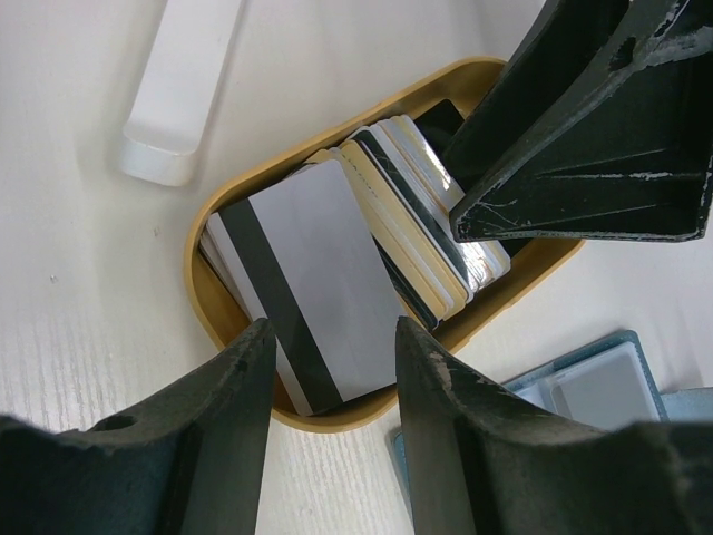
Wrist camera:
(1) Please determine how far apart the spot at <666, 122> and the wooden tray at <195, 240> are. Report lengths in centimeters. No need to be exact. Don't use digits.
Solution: sixteen centimetres
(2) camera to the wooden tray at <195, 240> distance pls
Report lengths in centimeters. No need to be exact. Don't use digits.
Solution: seventeen centimetres
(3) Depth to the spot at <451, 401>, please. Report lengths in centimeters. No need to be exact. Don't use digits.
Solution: eight centimetres
